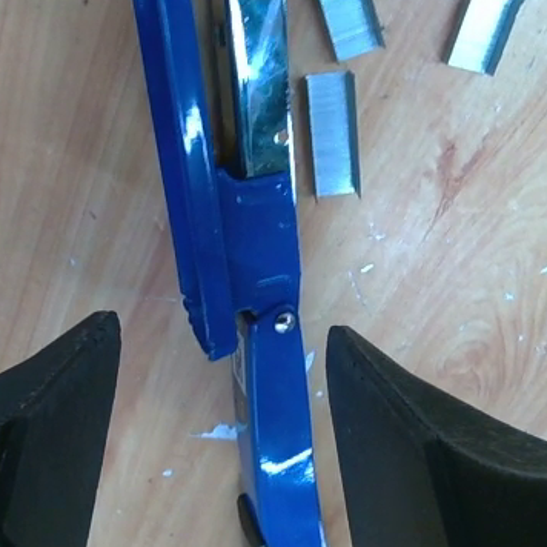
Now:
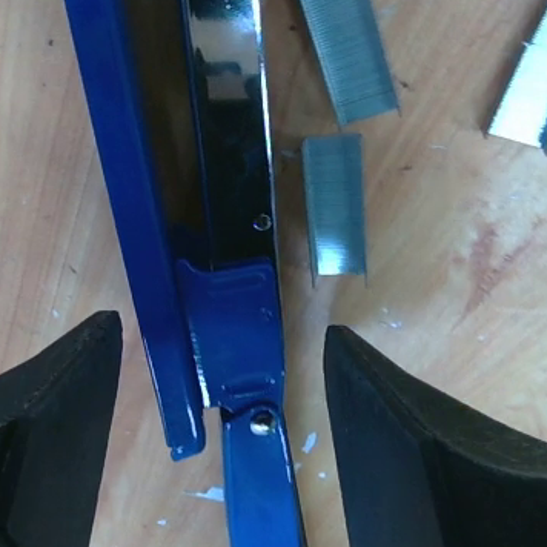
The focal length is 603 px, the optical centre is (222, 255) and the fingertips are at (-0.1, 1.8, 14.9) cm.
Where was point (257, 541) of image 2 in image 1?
[280, 446]
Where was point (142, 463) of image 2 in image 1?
[151, 408]
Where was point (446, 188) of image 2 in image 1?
[416, 111]
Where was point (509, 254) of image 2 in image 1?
[466, 164]
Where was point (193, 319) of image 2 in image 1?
[228, 223]
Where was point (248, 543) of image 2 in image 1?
[272, 451]
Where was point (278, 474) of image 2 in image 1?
[301, 367]
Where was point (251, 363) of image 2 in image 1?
[274, 265]
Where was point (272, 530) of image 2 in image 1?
[295, 427]
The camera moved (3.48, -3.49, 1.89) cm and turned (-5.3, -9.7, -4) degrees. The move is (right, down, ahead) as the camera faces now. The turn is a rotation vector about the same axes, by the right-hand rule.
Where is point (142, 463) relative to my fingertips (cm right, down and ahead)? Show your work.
Match in image 1: (151, 408)
Lens distortion: small
Without the rotation = (151, 408) rotated by (5.3, 9.7, 4) degrees = (245, 347)
Shift in y = 347 - 463 = -116 px
Pixels from centre = 347 - 255 = 92 px
Depth = (focal length * move down - pixels from centre * move ahead) / shift = (603 * (-3.49) - 92 * 1.89) / (-116) = (-2104.47 - 173.88) / (-116) = -2278.35 / (-116) = 19.6 cm
Right of the camera = (x - centre x) * depth / focal length = (142 - 222) * 19.6 / 603 = -2.6 cm
Down from the camera = (y - centre y) * depth / focal length = (463 - 255) * 19.6 / 603 = 6.8 cm
From the fingertips = (right, down, depth) - fingertips = (-2.6, 6.8, 19.6) - (-0.1, 1.8, 14.9) = (-2.5, 5.0, 4.7) cm
Would closing now pinch that exact spot? no
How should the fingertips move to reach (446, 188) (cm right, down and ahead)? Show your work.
Match in image 1: (416, 111)
Lens distortion: small
Without the rotation = (416, 111) rotated by (5.3, 9.7, 4) degrees = (557, 56)
Shift in y = 56 - 188 = -132 px
Pixels from centre = 56 - 255 = -199 px
Depth = (focal length * move down - pixels from centre * move ahead) / shift = (603 * (-3.49) - (-199) * 1.89) / (-132) = (-2104.47 - (-376.11)) / (-132) = -1728.36 / (-132) = 13.1 cm
Right of the camera = (x - centre x) * depth / focal length = (446 - 222) * 13.1 / 603 = 4.9 cm
Down from the camera = (y - centre y) * depth / focal length = (188 - 255) * 13.1 / 603 = -1.5 cm
From the fingertips = (right, down, depth) - fingertips = (4.9, -1.5, 13.1) - (-0.1, 1.8, 14.9) = (5.0, -3.3, -1.8) cm
Would closing now pinch that exact spot? no
